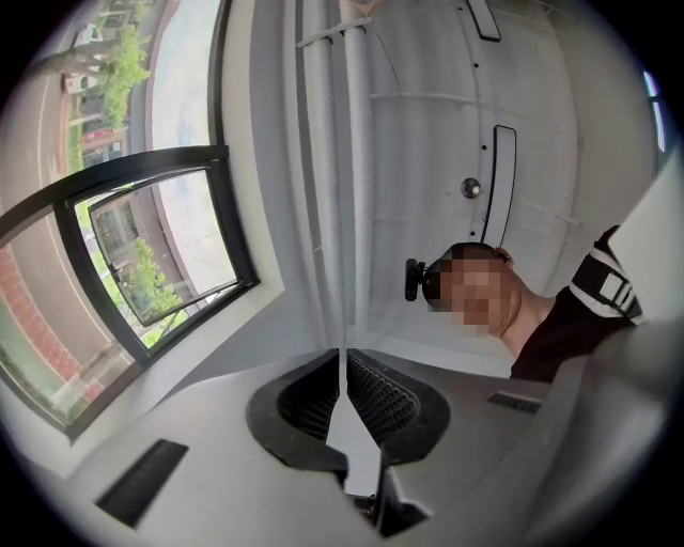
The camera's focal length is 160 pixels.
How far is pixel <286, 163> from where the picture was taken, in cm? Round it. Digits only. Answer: 84
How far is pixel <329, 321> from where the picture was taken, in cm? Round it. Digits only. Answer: 137
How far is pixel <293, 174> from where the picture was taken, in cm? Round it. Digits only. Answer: 86
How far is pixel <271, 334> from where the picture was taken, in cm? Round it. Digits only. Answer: 97
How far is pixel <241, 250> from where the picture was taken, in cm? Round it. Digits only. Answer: 98
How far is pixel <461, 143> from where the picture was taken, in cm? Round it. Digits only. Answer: 124
